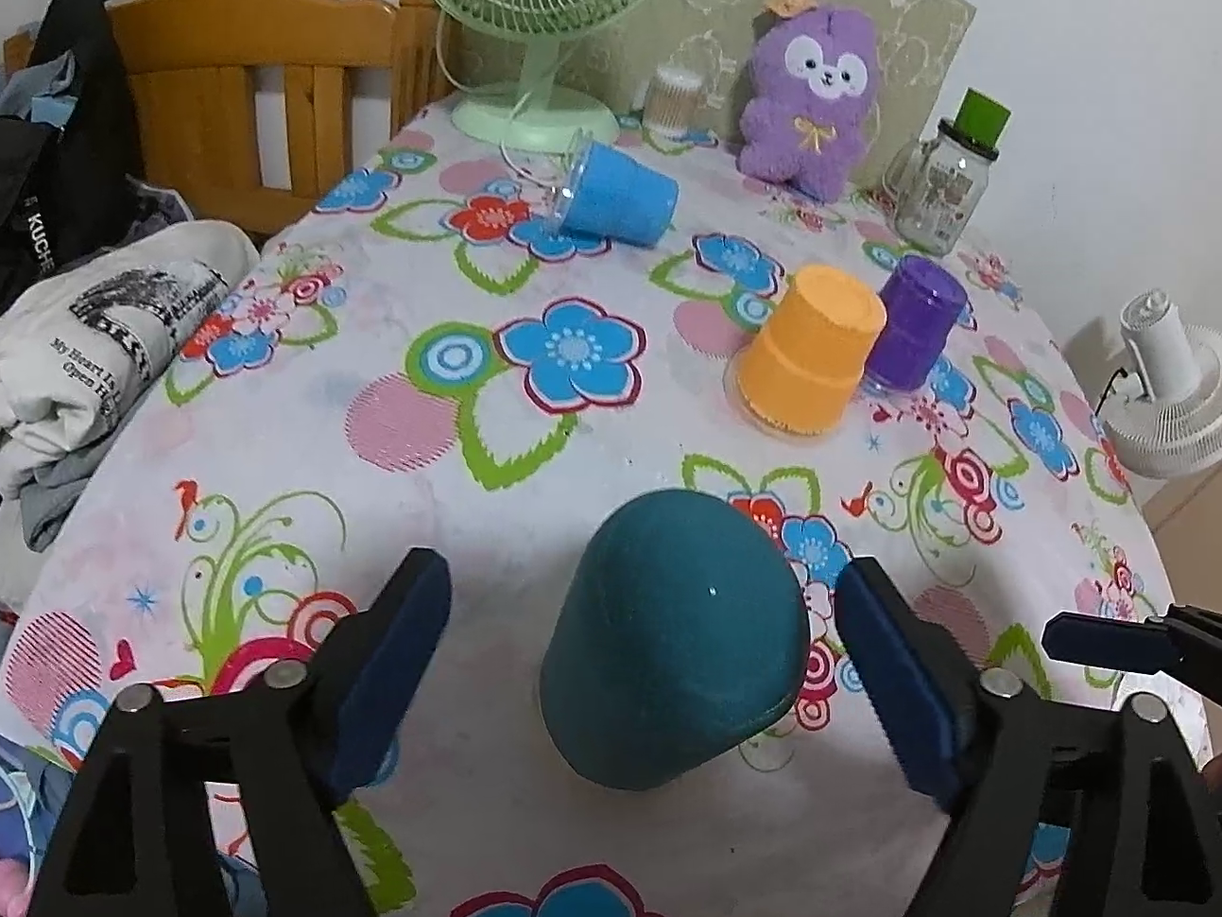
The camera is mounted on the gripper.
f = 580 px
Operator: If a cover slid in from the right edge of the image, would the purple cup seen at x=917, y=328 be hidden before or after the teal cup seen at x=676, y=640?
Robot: before
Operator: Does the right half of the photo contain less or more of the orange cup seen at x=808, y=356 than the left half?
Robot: more
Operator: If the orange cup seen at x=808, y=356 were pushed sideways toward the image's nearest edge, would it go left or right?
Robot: right
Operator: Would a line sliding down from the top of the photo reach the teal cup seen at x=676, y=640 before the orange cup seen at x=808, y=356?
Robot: no
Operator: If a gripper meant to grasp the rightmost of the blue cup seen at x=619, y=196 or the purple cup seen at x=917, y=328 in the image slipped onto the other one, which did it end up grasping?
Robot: the blue cup
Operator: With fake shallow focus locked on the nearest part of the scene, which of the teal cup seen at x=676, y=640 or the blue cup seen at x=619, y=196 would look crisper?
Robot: the teal cup
